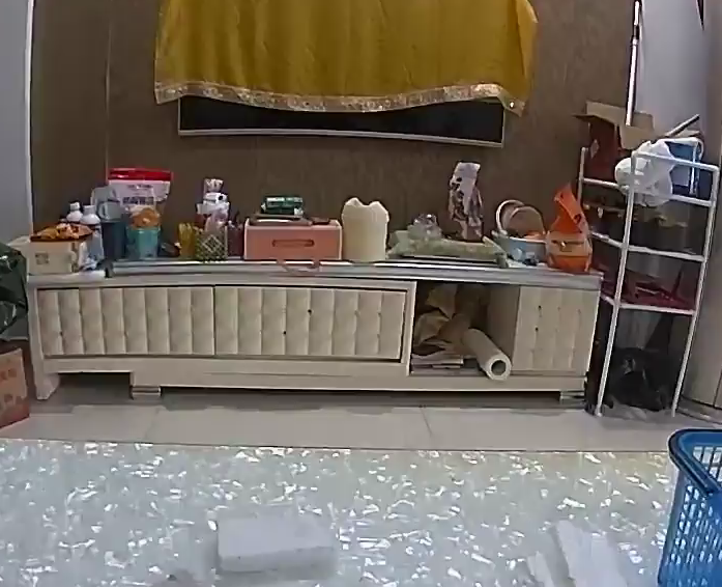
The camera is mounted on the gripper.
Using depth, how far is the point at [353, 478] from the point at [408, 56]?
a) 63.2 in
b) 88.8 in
a)
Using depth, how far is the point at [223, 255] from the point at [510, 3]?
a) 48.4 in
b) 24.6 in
a)
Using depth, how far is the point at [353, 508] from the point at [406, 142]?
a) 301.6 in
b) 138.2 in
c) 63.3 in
c)
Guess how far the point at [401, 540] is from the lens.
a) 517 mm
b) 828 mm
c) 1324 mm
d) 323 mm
a)
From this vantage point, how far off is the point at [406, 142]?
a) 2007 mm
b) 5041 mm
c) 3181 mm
a)
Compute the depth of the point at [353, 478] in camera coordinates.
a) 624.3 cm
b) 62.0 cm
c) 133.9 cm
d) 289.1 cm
b)
